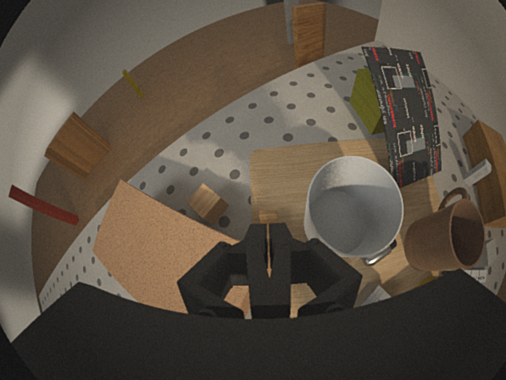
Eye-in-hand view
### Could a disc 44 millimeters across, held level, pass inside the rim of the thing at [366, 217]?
Yes

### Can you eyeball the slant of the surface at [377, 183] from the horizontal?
Around 88 deg

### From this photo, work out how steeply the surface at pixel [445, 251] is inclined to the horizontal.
Around 90 deg

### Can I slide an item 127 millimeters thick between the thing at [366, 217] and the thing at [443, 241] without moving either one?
No

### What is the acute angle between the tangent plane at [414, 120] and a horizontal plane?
Around 38 deg

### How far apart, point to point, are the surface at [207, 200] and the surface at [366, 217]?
Around 206 millimeters

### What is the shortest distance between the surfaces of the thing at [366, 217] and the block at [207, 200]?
Around 101 millimeters

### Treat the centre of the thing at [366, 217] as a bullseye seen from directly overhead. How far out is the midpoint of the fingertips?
Around 81 millimeters

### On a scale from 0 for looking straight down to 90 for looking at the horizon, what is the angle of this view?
Around 24 deg

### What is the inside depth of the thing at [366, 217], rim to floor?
Around 82 millimeters

